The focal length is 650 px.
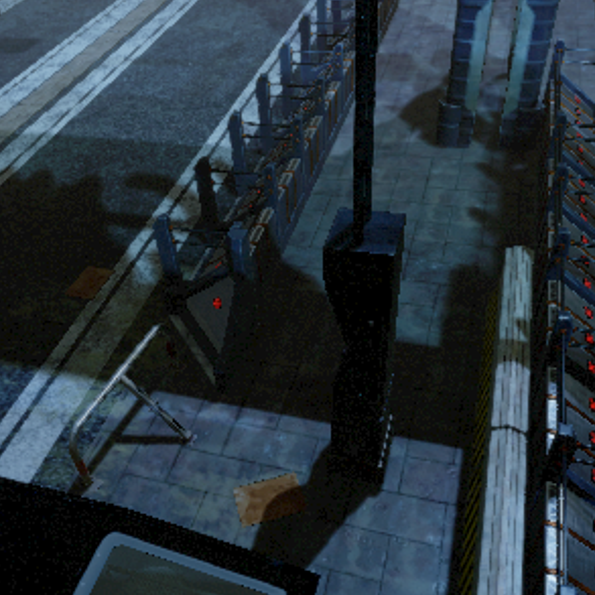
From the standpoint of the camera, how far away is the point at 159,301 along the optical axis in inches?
307

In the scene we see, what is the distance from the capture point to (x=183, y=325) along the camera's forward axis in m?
7.39

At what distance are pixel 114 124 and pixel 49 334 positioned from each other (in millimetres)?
5323

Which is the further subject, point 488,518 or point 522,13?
point 522,13

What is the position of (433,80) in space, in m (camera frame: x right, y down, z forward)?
(2.38, -3.82, 12.01)

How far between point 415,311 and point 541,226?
1.78 m

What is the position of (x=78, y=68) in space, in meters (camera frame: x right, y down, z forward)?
(-4.58, -4.71, 13.53)

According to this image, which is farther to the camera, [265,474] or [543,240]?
[543,240]

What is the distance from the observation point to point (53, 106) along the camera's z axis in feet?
40.4

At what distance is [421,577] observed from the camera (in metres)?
5.08

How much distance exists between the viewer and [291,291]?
25.6ft

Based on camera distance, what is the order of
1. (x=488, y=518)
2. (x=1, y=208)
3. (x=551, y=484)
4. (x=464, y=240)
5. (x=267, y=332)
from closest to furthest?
(x=488, y=518) → (x=551, y=484) → (x=267, y=332) → (x=464, y=240) → (x=1, y=208)

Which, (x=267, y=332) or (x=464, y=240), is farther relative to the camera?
(x=464, y=240)

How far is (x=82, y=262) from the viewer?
8470mm

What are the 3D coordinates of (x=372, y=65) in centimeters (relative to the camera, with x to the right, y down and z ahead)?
(41, -129, 378)

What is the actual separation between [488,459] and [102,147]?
8.44 m

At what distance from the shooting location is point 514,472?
4.81 metres

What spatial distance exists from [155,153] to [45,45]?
6.27 metres

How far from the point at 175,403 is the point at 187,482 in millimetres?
986

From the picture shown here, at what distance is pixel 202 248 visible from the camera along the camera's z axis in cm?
857

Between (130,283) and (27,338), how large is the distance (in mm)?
1419

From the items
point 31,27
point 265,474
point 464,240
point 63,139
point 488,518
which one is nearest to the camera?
point 488,518

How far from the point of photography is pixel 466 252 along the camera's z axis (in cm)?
821
